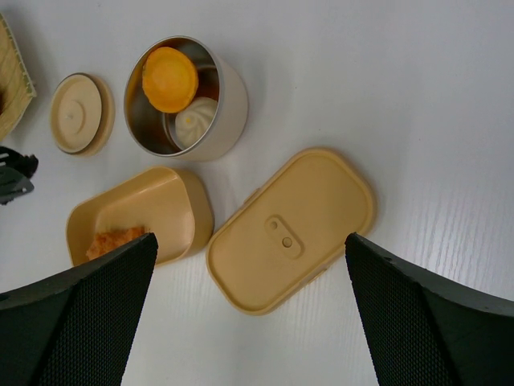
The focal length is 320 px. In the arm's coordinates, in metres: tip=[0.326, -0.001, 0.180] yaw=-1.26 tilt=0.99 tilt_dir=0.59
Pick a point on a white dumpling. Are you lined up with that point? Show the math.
White dumpling: at (193, 121)
Going straight down, the gripper lands at: (317, 226)
Offset right in the image ~ -0.115 m
Offset up in the image ~ 0.103 m
Image right, in the arm's axes = (cos(yaw), sin(yaw)) = (cos(-1.26), sin(-1.26)) = (0.306, -0.952)
Image up, in the arm's axes = (-sin(yaw), cos(yaw)) = (0.952, 0.306)
Move = offset right * image right + offset up * image up = -0.115 * (0.306, -0.952) + 0.103 * (0.952, 0.306) = (0.063, 0.141) m
New position = tip + move = (0.326, -0.001) + (0.063, 0.141) = (0.389, 0.140) m
Length of the move = sqrt(0.063**2 + 0.141**2) = 0.154 m
Lined up (within 0.02 m)? 0.154 >= 0.02, so no
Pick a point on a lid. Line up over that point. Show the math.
Lid: at (290, 229)
Going straight down, the gripper lands at: (317, 226)
Offset right in the image ~ -0.027 m
Offset up in the image ~ -0.004 m
Image right, in the arm's axes = (cos(yaw), sin(yaw)) = (cos(-1.26), sin(-1.26)) = (0.306, -0.952)
Image up, in the arm's axes = (-sin(yaw), cos(yaw)) = (0.952, 0.306)
Move = offset right * image right + offset up * image up = -0.027 * (0.306, -0.952) + (-0.004) * (0.952, 0.306) = (-0.012, 0.024) m
New position = tip + move = (0.326, -0.001) + (-0.012, 0.024) = (0.314, 0.023) m
Length of the move = sqrt((-0.012)**2 + 0.024**2) = 0.027 m
Already lined up (within 0.02 m)? 0.027 >= 0.02, so no
